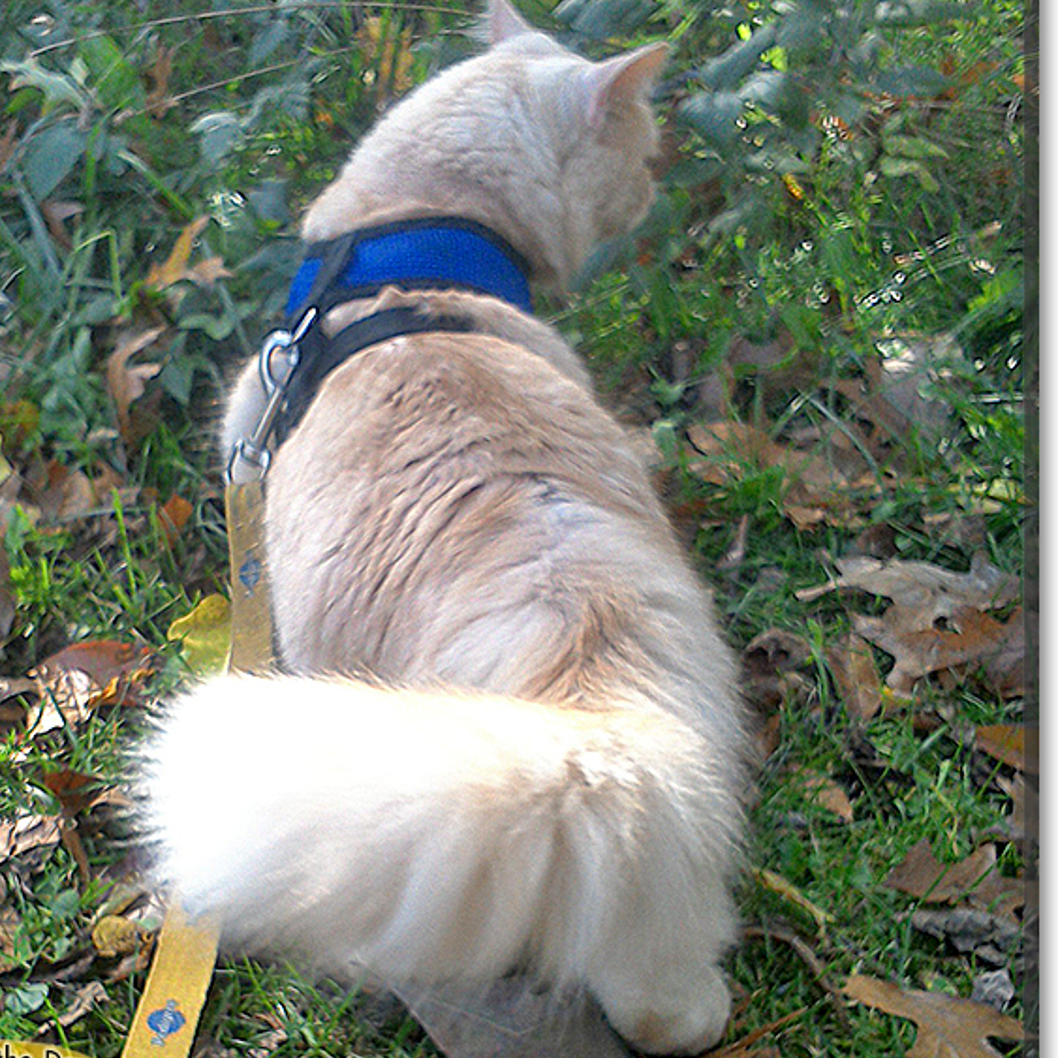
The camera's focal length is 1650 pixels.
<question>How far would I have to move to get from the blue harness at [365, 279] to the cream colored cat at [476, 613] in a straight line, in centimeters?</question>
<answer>~18.4cm</answer>
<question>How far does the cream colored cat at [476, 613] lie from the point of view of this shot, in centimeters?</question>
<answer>~56.0cm</answer>
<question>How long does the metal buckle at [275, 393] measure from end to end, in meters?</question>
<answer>~0.080m</answer>
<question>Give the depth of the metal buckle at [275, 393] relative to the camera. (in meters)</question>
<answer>~0.665m</answer>
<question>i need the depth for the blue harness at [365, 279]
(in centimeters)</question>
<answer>~68.0cm</answer>
